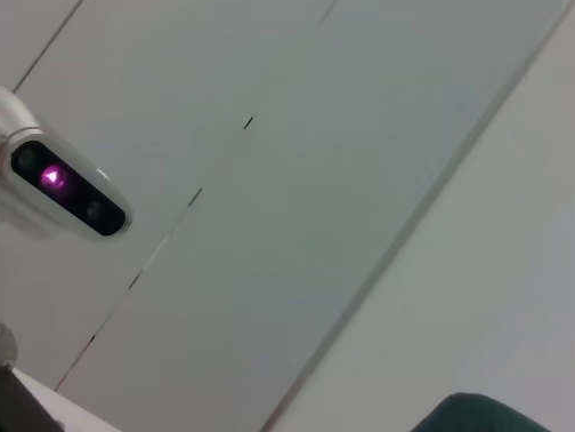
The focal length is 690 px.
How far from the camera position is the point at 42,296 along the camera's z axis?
3.088 ft

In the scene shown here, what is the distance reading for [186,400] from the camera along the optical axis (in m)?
0.99

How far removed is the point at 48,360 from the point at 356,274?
44.3 cm

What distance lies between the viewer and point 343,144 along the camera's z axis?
1.00 metres

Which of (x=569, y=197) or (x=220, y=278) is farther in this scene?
(x=220, y=278)

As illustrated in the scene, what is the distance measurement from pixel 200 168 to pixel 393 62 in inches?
12.54

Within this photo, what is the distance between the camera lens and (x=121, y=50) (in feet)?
3.03

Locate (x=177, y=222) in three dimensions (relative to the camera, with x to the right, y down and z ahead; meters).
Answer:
(-0.152, 0.009, 0.959)

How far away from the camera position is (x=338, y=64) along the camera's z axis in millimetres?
982

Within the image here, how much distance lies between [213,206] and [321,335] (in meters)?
0.25

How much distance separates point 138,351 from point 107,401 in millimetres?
81

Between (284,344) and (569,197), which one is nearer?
(569,197)

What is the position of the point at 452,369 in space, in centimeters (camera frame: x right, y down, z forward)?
(18.5, 17.2, 76.9)

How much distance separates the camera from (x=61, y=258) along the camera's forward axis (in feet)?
3.08

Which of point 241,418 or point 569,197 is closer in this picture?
point 569,197

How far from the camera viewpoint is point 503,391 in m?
0.69

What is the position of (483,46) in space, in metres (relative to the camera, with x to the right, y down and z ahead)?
(0.292, -0.253, 1.024)

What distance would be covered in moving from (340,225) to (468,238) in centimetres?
19.6

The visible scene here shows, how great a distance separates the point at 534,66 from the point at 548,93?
0.09 metres

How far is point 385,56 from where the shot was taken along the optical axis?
0.99 metres

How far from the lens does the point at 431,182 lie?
1.03 meters
